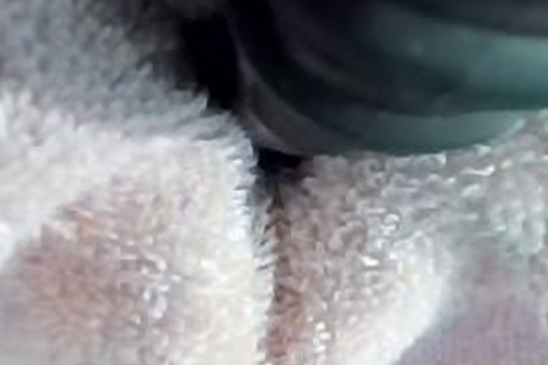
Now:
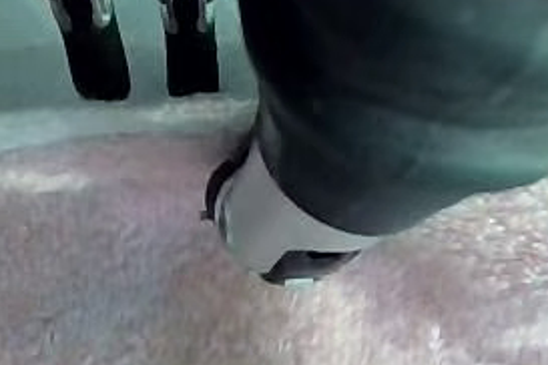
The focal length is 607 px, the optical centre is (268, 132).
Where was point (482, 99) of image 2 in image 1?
on the gripper
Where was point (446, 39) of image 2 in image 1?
on the gripper
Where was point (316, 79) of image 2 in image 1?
on the gripper
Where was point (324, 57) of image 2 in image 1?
on the gripper
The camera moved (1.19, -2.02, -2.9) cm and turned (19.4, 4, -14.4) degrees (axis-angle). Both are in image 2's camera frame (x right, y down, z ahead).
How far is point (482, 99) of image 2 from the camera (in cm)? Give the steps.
Match in image 1: it moves with the camera, so can't triangulate
Estimated depth: about 6.2 cm
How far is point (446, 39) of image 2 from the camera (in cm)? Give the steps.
Match in image 1: it moves with the camera, so can't triangulate
Estimated depth: about 5.6 cm
